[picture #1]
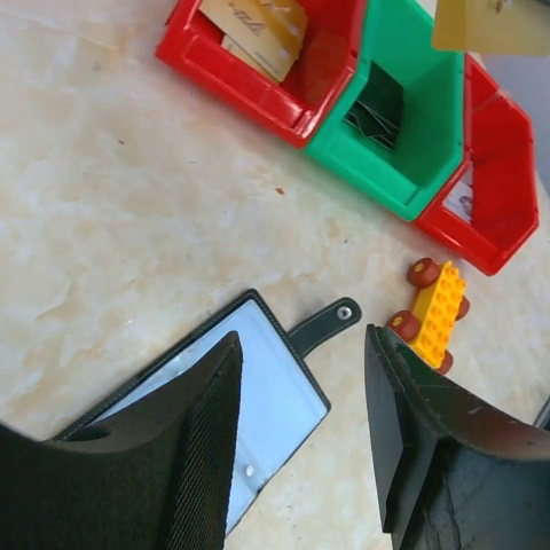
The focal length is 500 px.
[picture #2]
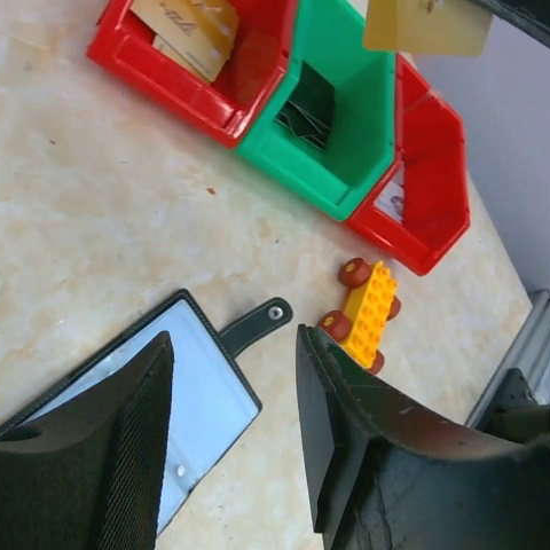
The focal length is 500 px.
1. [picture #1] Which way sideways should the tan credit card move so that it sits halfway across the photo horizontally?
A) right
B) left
B
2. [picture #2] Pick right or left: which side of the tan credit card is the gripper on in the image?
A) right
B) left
B
